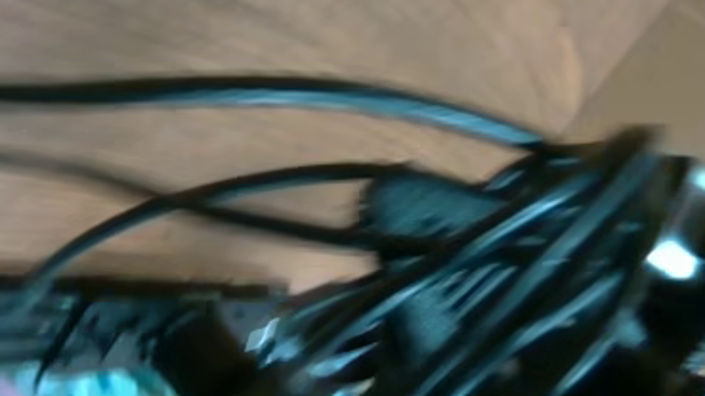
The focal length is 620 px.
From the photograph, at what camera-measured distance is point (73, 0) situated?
0.28 metres

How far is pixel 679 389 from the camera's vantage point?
15.9cm

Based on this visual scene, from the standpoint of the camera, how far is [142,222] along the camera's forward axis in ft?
1.32

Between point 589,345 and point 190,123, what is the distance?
281mm

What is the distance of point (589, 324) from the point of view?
166mm

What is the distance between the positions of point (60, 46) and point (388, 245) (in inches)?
8.14

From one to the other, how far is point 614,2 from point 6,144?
65.8 centimetres

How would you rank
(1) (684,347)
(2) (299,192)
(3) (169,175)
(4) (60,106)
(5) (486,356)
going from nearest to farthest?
(5) (486,356) < (1) (684,347) < (4) (60,106) < (3) (169,175) < (2) (299,192)

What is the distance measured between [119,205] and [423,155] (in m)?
0.33

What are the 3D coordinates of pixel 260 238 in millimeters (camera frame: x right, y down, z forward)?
(-75, 34, 511)

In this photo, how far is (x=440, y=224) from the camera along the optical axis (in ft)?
0.56

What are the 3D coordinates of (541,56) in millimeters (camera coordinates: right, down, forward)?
(203, -150, 676)

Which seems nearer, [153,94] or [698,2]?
[153,94]

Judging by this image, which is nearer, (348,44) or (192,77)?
(192,77)

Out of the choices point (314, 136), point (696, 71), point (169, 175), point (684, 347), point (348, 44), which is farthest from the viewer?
point (696, 71)

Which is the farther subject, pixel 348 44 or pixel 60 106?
pixel 348 44

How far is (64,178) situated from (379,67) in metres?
0.24

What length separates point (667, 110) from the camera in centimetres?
83.9

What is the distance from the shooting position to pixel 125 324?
0.41 m

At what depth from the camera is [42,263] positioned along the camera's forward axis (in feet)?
1.20

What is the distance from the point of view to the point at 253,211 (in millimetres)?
478

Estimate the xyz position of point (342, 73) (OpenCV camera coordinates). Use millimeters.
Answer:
(-7, -88, 453)

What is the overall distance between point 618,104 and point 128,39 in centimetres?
73.6
